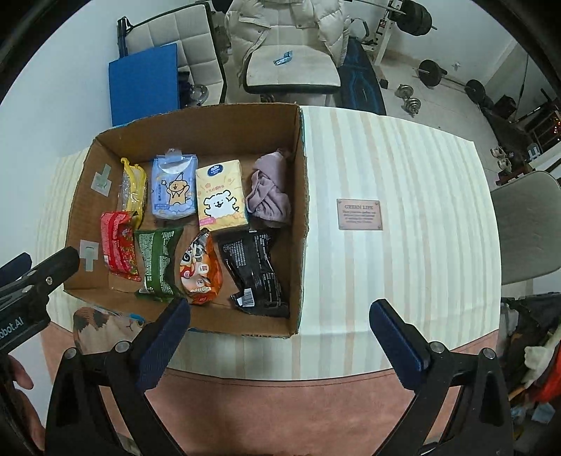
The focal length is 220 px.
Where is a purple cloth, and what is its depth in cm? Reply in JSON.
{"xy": [267, 201], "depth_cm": 26.4}
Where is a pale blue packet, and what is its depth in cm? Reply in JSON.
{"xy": [174, 189], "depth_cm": 28.9}
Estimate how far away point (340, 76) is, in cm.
107.9
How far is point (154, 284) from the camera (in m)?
0.241
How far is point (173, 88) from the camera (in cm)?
58.3
